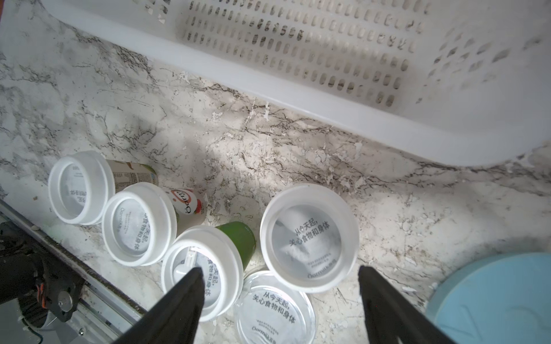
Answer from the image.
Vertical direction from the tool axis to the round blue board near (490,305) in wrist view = down
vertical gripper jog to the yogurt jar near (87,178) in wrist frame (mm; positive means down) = -1
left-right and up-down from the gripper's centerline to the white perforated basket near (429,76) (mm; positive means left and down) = [-131, -81]
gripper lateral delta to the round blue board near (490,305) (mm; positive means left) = -183
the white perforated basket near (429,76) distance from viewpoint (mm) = 168
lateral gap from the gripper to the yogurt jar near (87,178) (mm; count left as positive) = 179
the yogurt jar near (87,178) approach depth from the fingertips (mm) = 95
